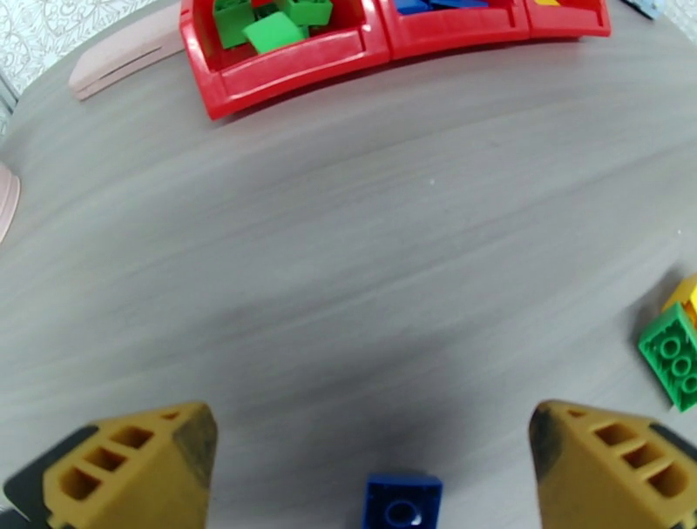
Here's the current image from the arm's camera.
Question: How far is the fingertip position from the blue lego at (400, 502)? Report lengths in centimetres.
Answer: 6.3 cm

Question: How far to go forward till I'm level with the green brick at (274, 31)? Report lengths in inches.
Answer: 7.7 in

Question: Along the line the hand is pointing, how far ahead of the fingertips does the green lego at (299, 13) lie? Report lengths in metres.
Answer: 0.211 m

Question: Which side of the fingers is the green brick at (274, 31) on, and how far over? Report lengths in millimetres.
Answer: left 62 mm

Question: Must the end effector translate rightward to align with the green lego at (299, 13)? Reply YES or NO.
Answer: NO

